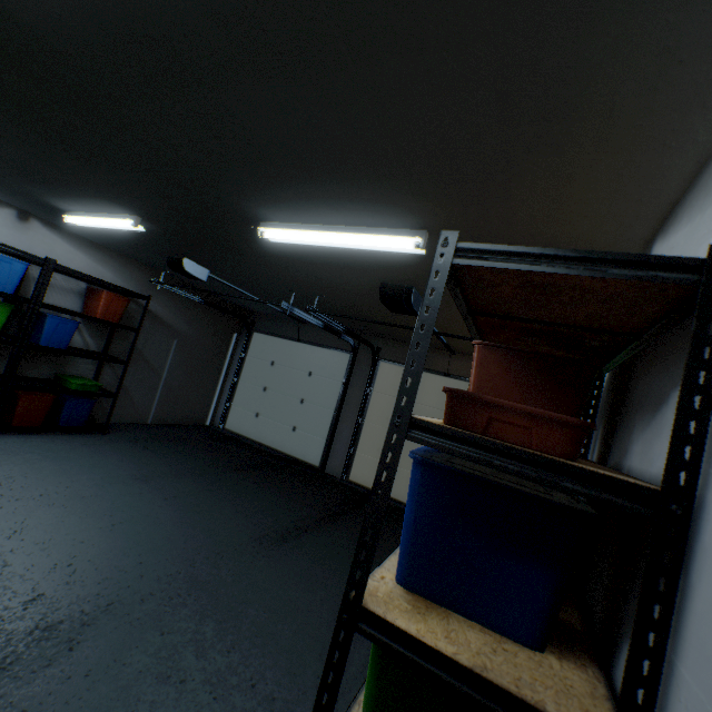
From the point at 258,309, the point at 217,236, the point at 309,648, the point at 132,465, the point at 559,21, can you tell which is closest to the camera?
the point at 559,21

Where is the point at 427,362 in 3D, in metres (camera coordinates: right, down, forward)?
(1.15, 0.10, 5.72)

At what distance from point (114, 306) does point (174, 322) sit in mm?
1395

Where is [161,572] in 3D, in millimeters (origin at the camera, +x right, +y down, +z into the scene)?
(-1297, 1446, 2379)

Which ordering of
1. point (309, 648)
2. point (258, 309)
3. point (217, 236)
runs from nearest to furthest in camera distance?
point (309, 648), point (217, 236), point (258, 309)

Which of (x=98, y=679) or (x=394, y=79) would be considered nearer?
(x=394, y=79)

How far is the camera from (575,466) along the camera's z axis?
737 mm

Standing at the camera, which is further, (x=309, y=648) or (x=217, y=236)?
(x=217, y=236)

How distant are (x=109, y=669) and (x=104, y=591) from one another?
571 mm

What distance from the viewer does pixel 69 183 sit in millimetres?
2791

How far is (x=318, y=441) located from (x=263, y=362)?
2.00m

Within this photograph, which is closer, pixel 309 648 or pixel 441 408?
pixel 309 648

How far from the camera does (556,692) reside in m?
0.75

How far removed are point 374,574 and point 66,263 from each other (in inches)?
216

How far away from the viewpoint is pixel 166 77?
135 centimetres

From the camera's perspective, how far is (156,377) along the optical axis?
5.99 metres

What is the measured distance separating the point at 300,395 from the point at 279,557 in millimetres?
3729

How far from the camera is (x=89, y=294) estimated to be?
185 inches

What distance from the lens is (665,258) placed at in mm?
742

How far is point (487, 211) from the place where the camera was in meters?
1.63

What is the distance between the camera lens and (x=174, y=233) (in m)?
3.35

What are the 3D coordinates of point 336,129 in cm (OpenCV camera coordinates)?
(-8, -87, 137)

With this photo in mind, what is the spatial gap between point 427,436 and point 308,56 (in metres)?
1.18
